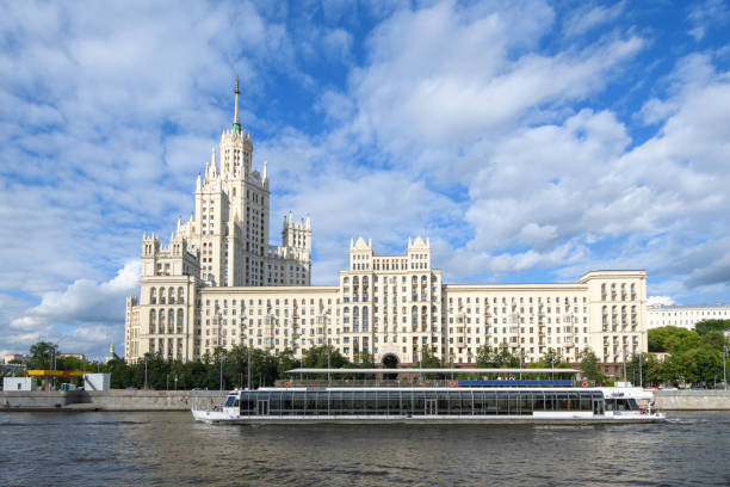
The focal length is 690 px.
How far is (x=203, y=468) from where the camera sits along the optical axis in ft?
184

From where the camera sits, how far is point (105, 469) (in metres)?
56.5

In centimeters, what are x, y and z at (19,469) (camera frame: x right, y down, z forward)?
(-2852, 1867, 5728)

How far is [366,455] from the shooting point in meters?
62.7

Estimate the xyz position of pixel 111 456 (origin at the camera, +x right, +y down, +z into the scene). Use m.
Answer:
(-23.19, 19.48, 63.47)

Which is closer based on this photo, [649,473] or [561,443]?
[649,473]

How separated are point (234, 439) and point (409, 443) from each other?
19.0m

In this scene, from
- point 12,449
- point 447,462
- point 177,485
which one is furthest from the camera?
point 12,449

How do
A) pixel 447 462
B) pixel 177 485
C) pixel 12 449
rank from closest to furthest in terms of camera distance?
pixel 177 485
pixel 447 462
pixel 12 449

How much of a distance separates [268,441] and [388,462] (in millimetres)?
19330

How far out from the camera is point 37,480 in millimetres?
52344

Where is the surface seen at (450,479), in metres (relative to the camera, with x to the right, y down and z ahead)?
(6.32, 17.46, 51.41)

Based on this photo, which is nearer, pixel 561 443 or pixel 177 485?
pixel 177 485

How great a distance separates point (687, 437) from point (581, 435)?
36.5ft

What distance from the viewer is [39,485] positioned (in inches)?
1992

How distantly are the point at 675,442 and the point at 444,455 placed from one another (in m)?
26.6

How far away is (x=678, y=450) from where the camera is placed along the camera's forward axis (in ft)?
216

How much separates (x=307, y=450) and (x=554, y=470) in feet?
76.3

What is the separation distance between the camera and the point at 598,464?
2271 inches

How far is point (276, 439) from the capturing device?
74625 millimetres

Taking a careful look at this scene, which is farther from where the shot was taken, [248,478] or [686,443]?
[686,443]

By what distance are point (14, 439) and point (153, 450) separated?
2186 cm

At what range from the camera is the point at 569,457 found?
61312 mm
